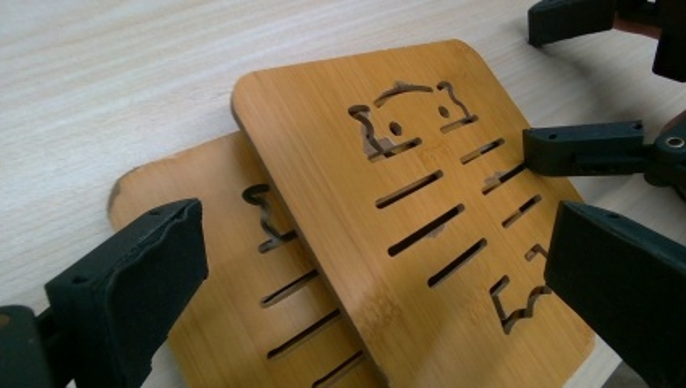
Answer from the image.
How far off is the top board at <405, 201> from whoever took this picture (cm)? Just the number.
12.4

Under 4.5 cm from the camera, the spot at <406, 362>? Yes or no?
No.

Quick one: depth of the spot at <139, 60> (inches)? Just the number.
5.3

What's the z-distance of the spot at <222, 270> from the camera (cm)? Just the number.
10.9

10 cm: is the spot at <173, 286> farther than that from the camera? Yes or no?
No.

